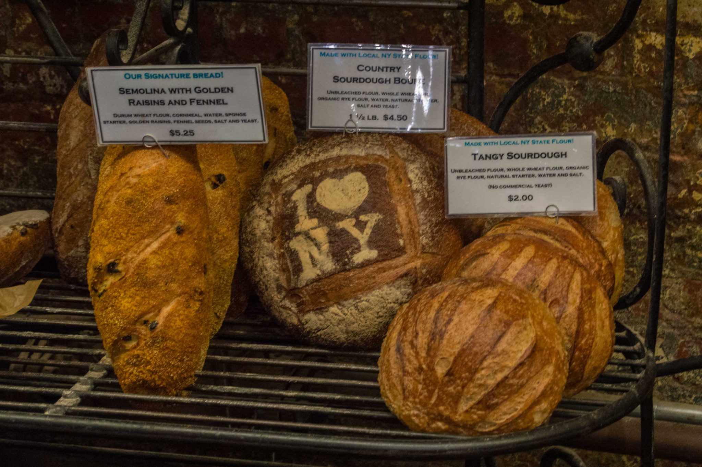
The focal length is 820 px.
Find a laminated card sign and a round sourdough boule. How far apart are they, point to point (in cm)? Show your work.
Laminated card sign: at (178, 103), depth: about 69.7 cm
Round sourdough boule: at (346, 237), depth: about 72.9 cm
Gap across the image: about 18.3 cm
Depth gap = 72.9 - 69.7 = 3.2 cm
Straight-line distance = sqrt(gap across the image^2 + depth gap^2) = sqrt(18.3^2 + 3.2^2) = 18.6 cm
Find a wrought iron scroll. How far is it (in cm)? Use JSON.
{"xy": [649, 208], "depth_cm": 72.0}
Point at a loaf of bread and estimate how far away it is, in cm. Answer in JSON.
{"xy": [76, 178], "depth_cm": 80.3}
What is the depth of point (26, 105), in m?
0.97
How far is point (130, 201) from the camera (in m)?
0.68
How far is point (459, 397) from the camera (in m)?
0.60
